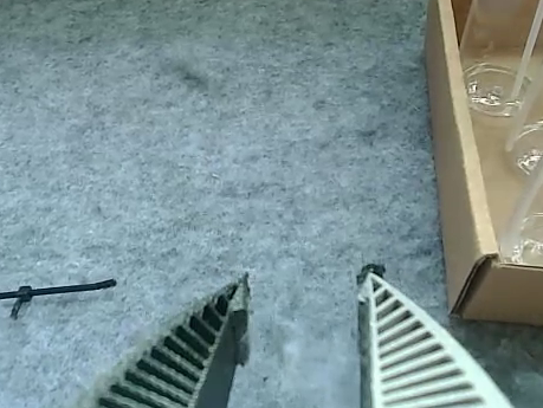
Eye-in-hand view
Point (x=183, y=92) and the box located at (x=465, y=194) differ in depth, and the closer of them is the box located at (x=465, y=194).
Point (x=237, y=130) is at a depth of twenty-four centimetres.
Judging by eye, point (x=374, y=56) is twenty-seven centimetres from the camera.
Between the box located at (x=465, y=194) and point (x=350, y=25), the distance is fifteen centimetres.
The distance between the lens and point (x=350, y=25) is twenty-nine centimetres.
Point (x=147, y=326) has a depth from the camera of nineteen centimetres.
